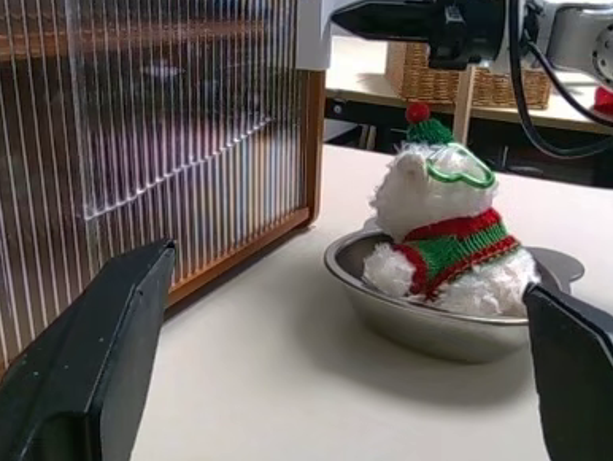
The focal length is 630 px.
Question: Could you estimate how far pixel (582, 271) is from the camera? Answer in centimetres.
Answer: Roughly 38.0 centimetres from the viewpoint.

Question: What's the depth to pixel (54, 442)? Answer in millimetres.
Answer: 67 millimetres.

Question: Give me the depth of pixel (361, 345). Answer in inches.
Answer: Estimated at 14.2 inches.

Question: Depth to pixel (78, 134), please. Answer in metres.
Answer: The camera is 0.286 metres from pixel (78, 134).

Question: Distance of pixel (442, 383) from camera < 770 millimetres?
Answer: Yep.

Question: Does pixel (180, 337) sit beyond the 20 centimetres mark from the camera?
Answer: Yep.

